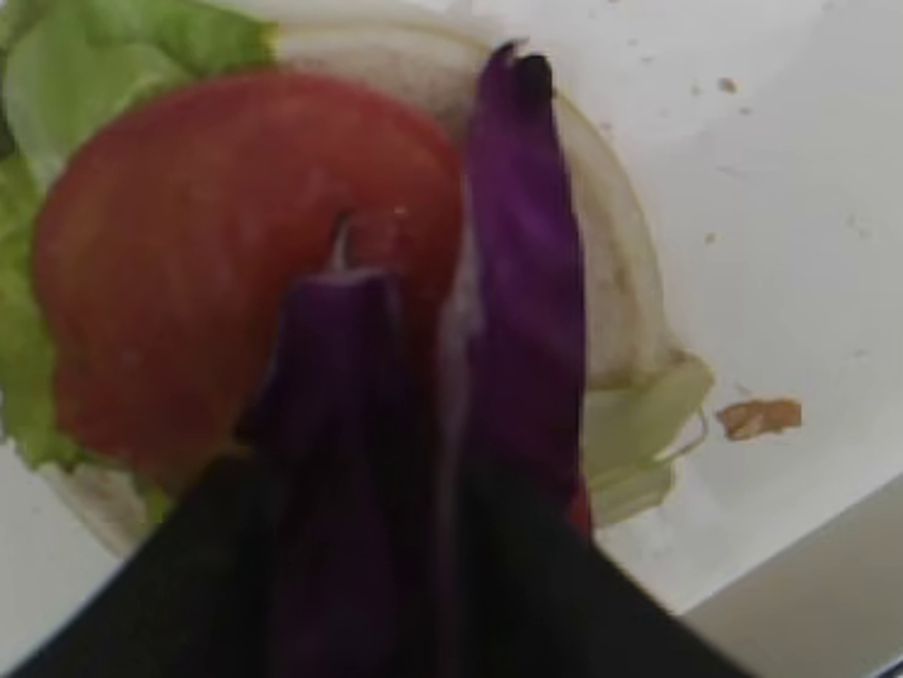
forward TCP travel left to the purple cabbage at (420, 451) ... 1.2 centimeters
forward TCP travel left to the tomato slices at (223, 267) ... 2.4 centimeters
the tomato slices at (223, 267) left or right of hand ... left
